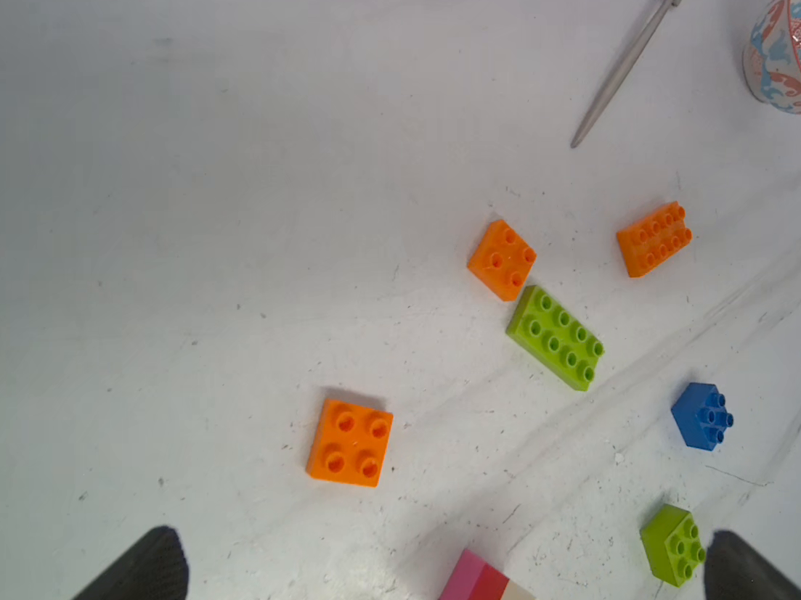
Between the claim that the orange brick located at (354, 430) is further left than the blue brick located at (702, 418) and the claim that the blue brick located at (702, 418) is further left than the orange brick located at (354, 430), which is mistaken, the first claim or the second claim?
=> the second claim
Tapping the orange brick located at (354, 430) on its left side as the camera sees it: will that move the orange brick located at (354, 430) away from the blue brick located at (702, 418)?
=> no
